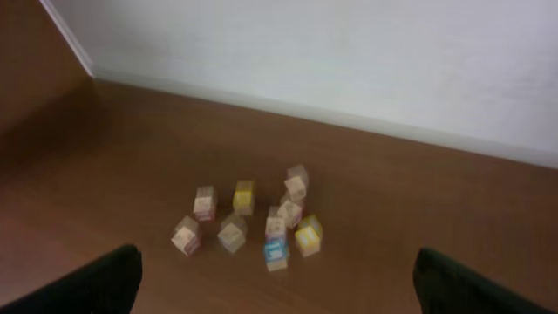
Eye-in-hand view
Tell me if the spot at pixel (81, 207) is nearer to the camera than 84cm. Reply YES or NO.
YES.
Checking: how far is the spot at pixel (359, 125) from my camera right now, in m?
Close to 0.652m.
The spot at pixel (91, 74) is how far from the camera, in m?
0.983m from the camera.
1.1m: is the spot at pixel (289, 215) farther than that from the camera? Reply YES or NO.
NO.
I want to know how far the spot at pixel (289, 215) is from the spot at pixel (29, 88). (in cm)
About 88.8cm apart.
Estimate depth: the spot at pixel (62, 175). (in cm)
Roughly 63.6cm from the viewpoint.
